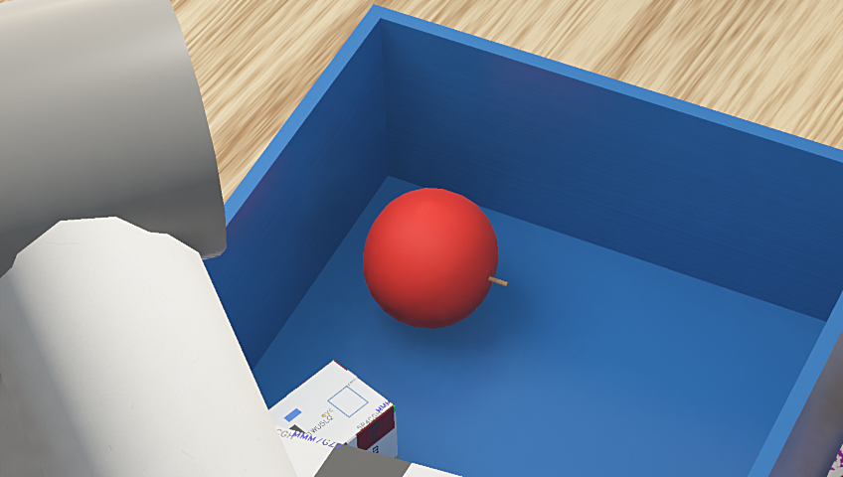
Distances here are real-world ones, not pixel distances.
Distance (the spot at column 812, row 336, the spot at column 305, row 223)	0.3 m
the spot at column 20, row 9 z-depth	0.7 m
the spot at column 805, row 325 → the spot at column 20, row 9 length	0.8 m
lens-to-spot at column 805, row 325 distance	1.4 m
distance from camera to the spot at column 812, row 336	1.4 m
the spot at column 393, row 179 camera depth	1.5 m
